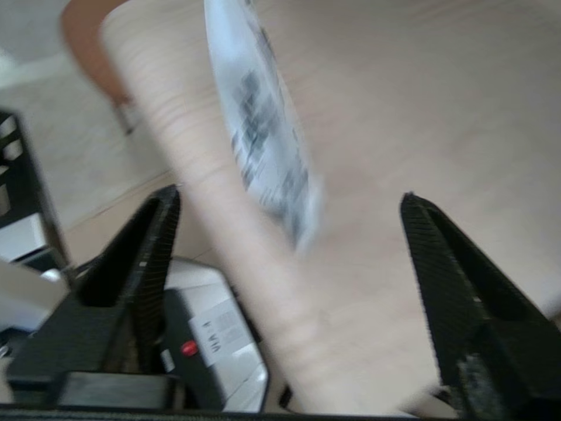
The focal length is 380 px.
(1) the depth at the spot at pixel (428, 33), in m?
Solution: 0.358
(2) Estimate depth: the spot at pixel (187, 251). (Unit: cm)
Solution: 114.3
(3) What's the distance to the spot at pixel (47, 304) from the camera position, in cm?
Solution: 40.2
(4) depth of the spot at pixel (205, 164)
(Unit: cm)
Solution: 31.7
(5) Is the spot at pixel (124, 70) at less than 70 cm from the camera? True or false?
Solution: True.
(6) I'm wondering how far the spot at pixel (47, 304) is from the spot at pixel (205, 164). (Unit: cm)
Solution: 25.8
